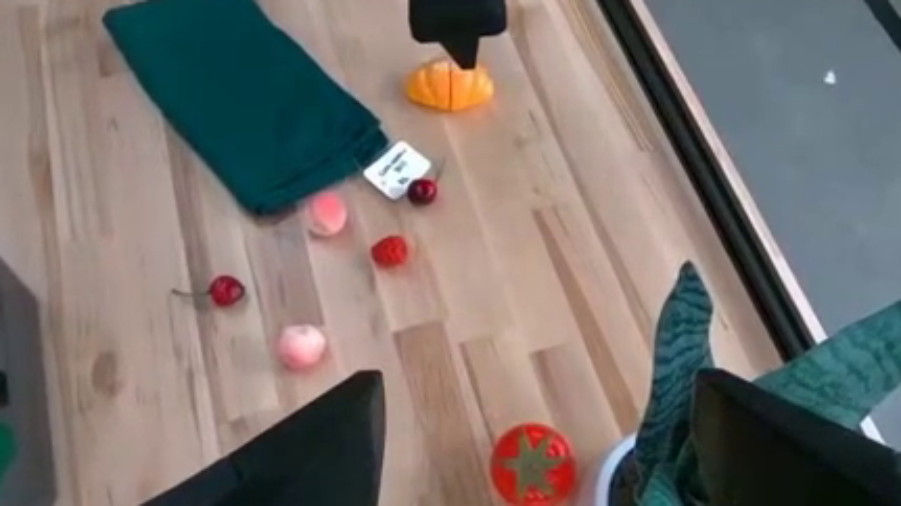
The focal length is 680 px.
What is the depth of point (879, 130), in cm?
183.2
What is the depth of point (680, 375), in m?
0.324
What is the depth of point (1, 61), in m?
0.569
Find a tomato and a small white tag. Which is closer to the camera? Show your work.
Tomato: at (534, 467), depth ≈ 42.1 cm
Small white tag: at (402, 166), depth ≈ 55.2 cm
Comparison: 42.1 < 55.2
Closer: tomato
